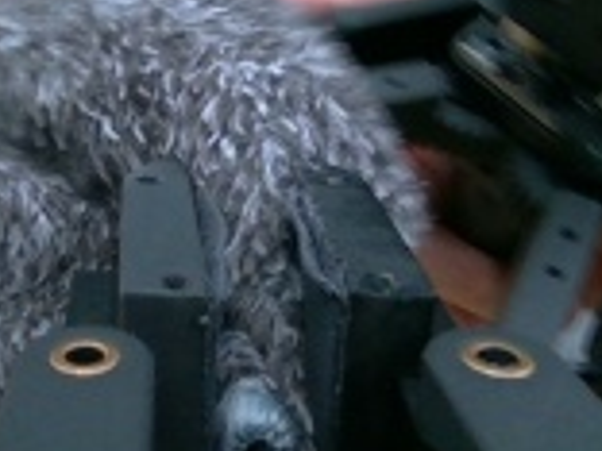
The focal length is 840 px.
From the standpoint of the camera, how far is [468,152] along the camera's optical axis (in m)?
0.200

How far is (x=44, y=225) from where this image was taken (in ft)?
0.382

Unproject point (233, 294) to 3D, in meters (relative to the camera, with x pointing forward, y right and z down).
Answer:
(0.097, -0.008, 0.008)

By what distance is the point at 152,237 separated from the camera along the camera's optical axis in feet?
0.294

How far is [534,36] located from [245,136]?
10.3cm

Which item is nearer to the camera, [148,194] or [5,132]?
[148,194]

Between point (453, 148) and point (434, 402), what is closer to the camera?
point (434, 402)

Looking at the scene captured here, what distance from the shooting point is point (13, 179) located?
119mm

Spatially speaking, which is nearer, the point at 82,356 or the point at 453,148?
the point at 82,356

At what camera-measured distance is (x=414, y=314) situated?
8.4 centimetres

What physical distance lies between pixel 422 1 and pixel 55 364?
0.511 ft

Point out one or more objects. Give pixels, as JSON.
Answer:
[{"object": "cloth", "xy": [109, 198]}]

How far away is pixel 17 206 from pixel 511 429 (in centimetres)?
7.6

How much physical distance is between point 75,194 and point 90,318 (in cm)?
4.0

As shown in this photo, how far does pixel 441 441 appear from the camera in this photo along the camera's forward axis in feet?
0.244

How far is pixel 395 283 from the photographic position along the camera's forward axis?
0.278 feet

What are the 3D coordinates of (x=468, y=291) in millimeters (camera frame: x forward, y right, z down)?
(204, 37, 15)

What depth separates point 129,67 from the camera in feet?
0.418
